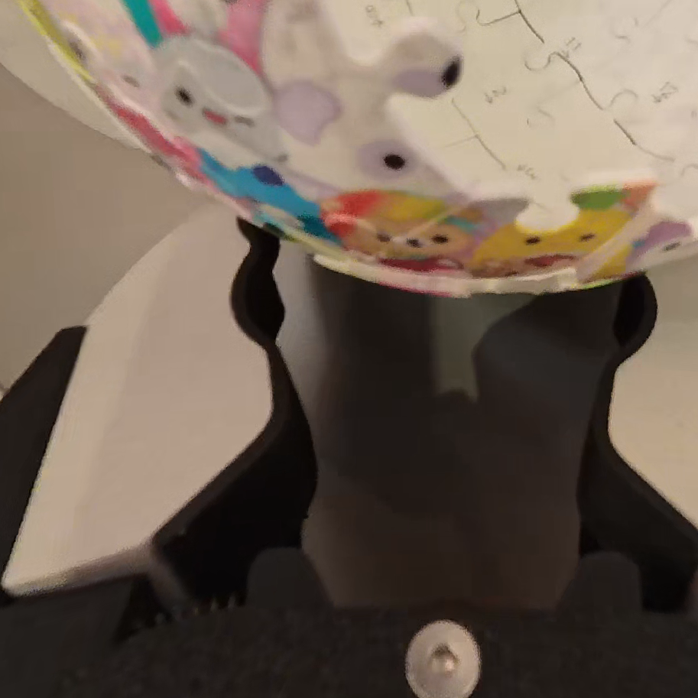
Tell me by how much the surface at <99, 351> is farther from the camera than the surface at <409, 39>. Approx. 1.9 inches.
From this vantage point, how far off is the surface at <199, 338>? Approx. 3.5 inches.
Next: the surface at <82, 196> or the surface at <135, 446>, which is closer to the camera? The surface at <135, 446>.
Is the surface at <103, 396> nearer to the camera than the surface at <605, 132>, or the other way round? The surface at <605, 132>.
Measure how far the surface at <199, 338> and the surface at <135, 446> are from each other. Approx. 0.7 inches.
Please determine how far apart the surface at <605, 132> and the surface at <99, 351> are. Approx. 2.8 inches.
